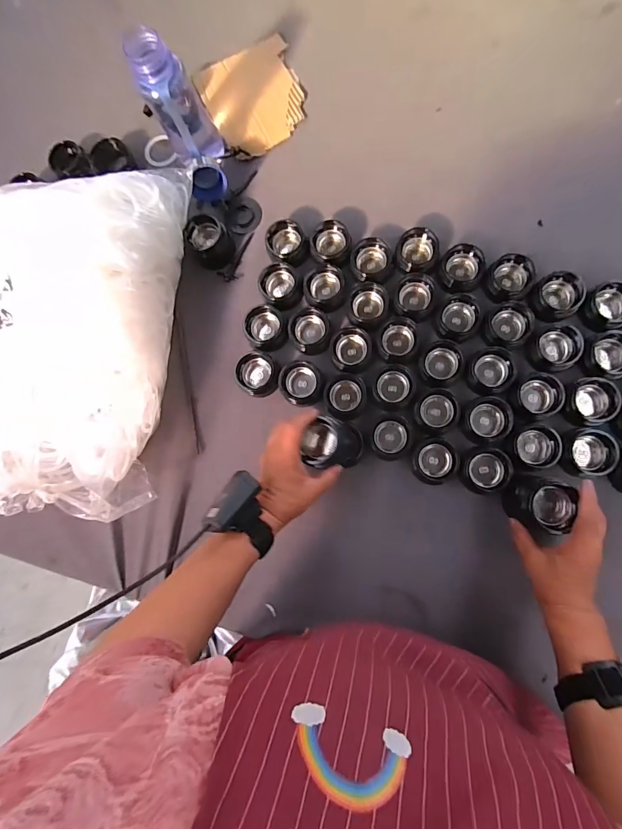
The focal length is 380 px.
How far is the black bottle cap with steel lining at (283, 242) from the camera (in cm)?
59.9
